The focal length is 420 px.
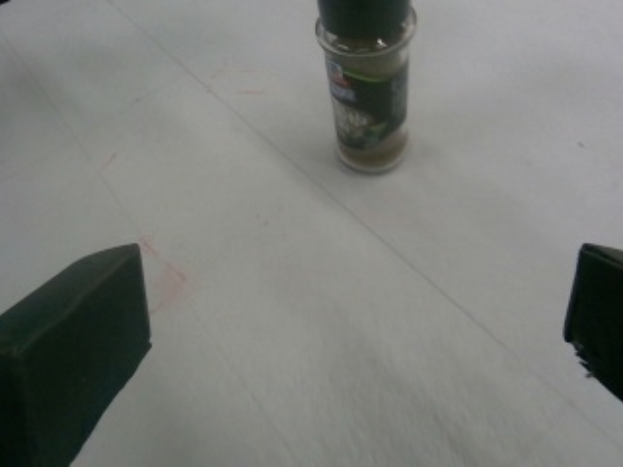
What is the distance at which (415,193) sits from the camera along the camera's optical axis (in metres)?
0.221

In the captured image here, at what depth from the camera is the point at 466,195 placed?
0.215 meters

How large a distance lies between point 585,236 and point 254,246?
15.8 cm

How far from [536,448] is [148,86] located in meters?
0.314

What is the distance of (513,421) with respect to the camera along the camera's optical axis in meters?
0.158

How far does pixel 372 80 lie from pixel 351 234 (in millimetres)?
74

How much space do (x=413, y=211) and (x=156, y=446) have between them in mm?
158

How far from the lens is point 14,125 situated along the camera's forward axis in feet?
1.008

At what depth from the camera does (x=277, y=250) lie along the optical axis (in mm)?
215

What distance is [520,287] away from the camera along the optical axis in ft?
0.607

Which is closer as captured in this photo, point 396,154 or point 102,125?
point 396,154

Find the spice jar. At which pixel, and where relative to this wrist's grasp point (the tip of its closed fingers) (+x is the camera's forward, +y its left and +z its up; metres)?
[365, 92], offset (0.074, -0.014, 0.069)

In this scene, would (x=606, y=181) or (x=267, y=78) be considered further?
(x=267, y=78)

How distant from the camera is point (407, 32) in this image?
172 mm

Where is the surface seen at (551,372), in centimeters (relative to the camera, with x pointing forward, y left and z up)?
(16.4, -9.5, -5.5)

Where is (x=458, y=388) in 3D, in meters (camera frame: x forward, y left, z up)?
(0.167, -0.058, -0.061)

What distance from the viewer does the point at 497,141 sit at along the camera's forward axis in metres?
0.231

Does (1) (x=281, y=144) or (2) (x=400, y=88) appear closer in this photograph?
(2) (x=400, y=88)
